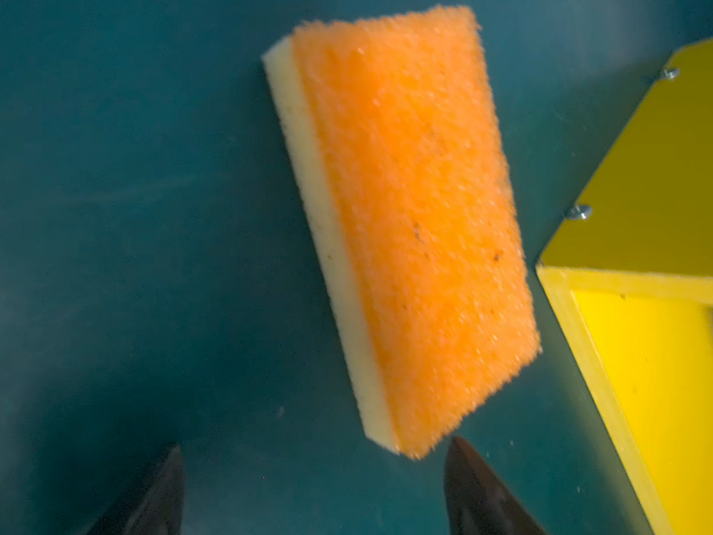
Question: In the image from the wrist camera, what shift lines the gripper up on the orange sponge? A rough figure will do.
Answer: The gripper is lined up with the orange sponge once it moves 3 cm right and 4 cm up.

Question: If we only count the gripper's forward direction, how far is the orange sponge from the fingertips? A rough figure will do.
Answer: The axial distance from the jaws to the orange sponge is 4 cm.

